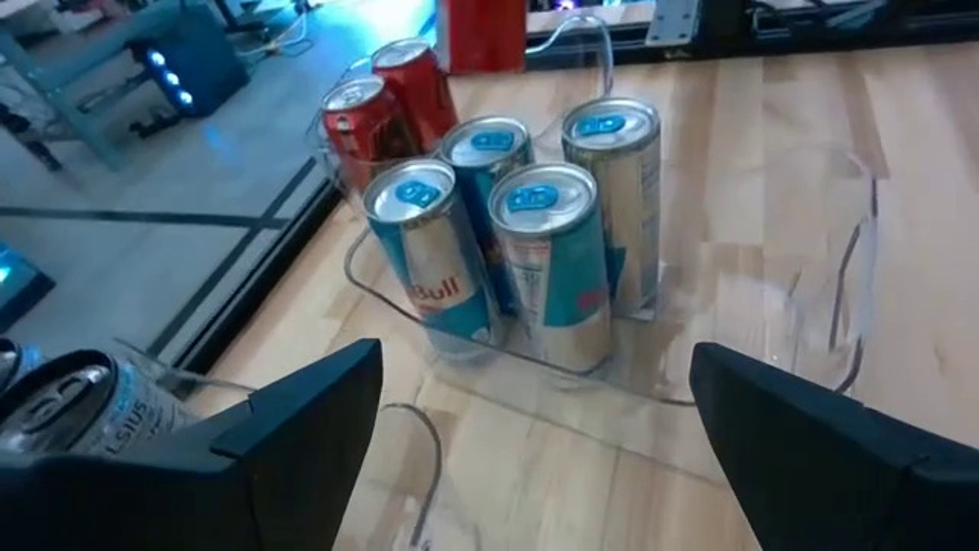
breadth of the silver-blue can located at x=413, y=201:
4.8 centimeters.
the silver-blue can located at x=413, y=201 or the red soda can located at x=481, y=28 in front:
The silver-blue can.
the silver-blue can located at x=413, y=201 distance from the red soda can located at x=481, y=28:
16.9 centimeters.
